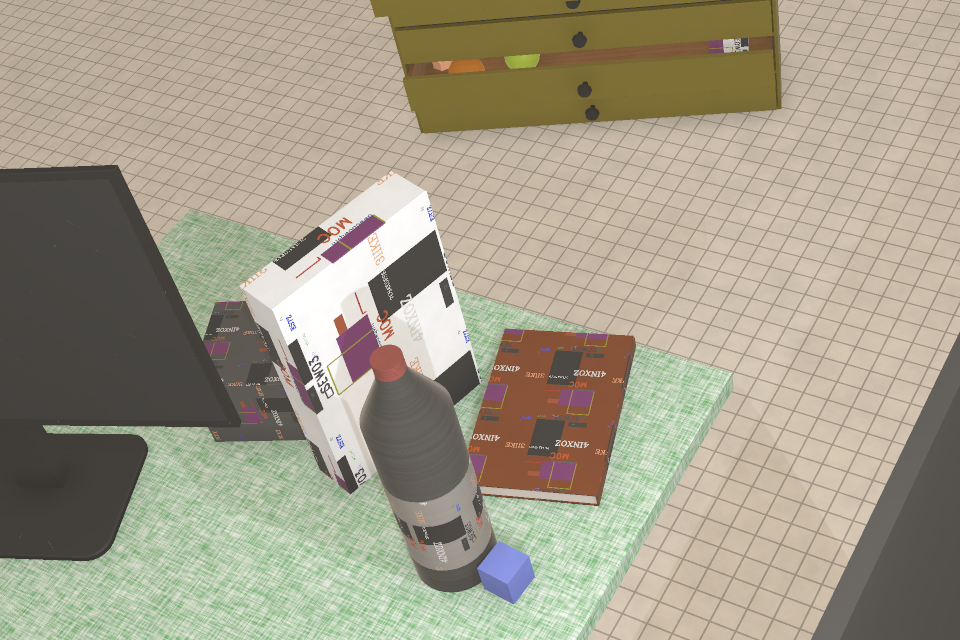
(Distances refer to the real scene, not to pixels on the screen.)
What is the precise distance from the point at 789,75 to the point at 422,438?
1.839m

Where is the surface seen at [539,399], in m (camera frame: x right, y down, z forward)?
(0.065, 0.087, 1.631)

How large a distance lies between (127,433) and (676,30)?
1.448 meters

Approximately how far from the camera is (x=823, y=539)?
2211 millimetres

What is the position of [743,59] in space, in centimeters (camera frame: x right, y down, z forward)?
(48.5, -48.0, 274.7)

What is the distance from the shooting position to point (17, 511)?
65.95 inches

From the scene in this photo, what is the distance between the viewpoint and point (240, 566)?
157.6 centimetres

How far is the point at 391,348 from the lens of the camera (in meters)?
1.317

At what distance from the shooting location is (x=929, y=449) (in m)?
1.253

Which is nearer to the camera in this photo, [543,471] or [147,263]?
[147,263]

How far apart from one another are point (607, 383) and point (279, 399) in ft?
1.177

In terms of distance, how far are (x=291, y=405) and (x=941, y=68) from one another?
5.754 ft

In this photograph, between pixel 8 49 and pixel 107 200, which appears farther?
pixel 8 49

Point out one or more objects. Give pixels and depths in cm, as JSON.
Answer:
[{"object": "box", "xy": [359, 310], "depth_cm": 148.8}, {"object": "book", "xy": [551, 415], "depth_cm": 161.3}]

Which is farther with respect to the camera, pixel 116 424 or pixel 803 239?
pixel 803 239

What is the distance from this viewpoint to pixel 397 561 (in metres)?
1.542

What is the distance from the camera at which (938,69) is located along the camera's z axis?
287.5 centimetres

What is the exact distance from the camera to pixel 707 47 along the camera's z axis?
289.8 cm
